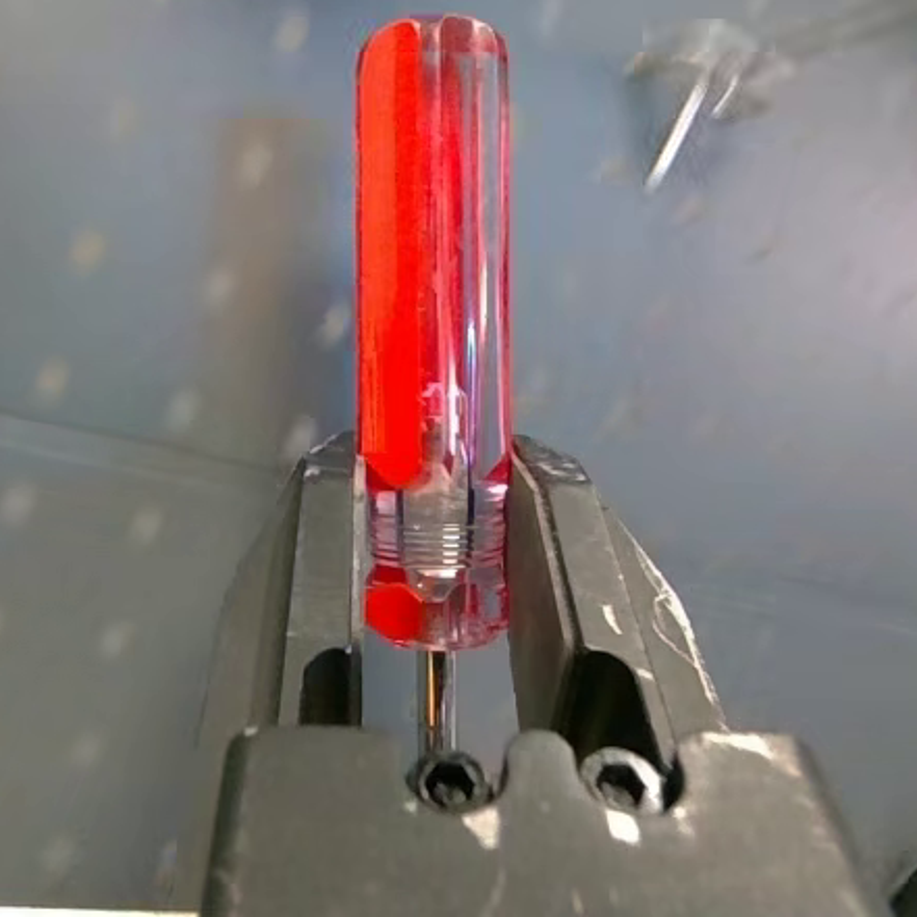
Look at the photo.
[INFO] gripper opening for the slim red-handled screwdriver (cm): 2.2
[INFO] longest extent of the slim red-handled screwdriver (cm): 8.7
